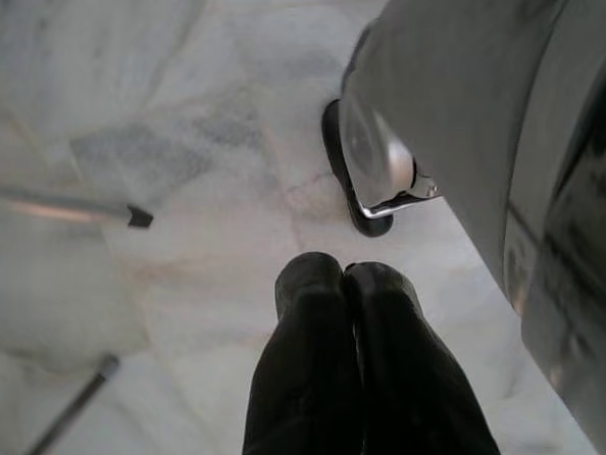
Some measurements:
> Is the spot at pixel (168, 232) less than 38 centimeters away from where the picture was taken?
nope
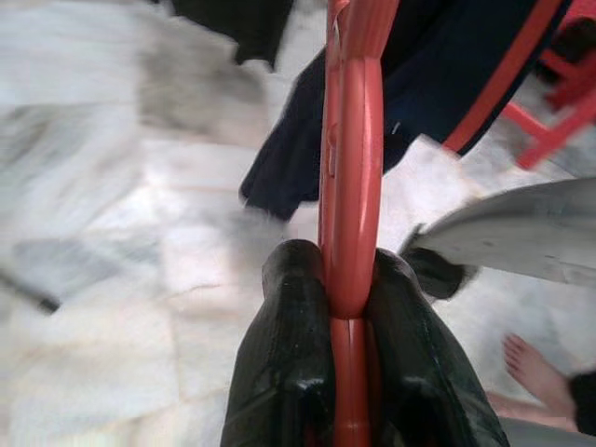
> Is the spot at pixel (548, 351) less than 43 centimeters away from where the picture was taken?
nope
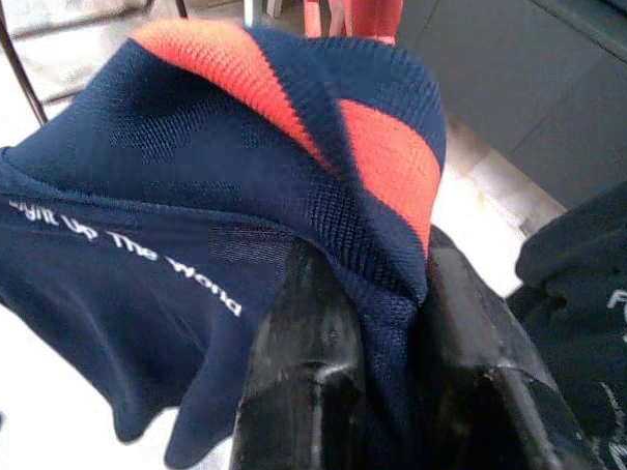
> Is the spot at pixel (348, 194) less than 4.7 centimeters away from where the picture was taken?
nope
